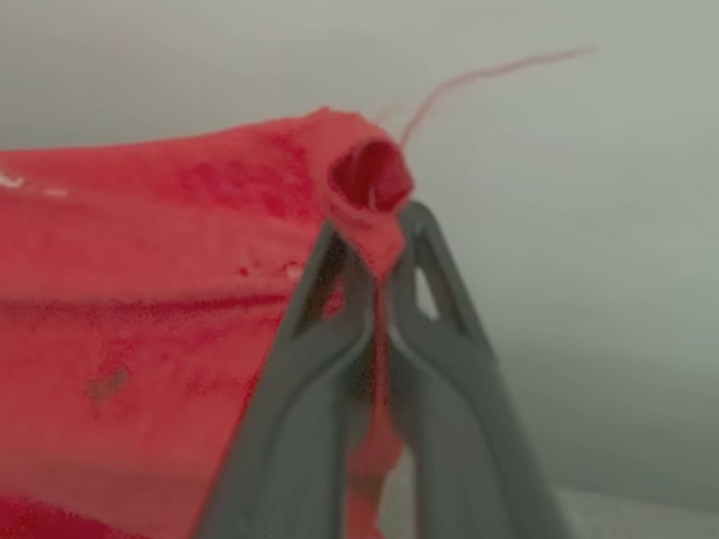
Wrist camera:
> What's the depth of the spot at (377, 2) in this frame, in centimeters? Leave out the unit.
23.7
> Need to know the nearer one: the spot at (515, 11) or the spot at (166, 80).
spot at (515, 11)
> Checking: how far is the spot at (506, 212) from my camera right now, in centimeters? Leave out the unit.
30.0
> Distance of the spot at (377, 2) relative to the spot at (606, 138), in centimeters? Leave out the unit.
9.6
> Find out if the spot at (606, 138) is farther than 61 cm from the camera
no
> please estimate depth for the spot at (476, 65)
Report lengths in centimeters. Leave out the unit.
24.9
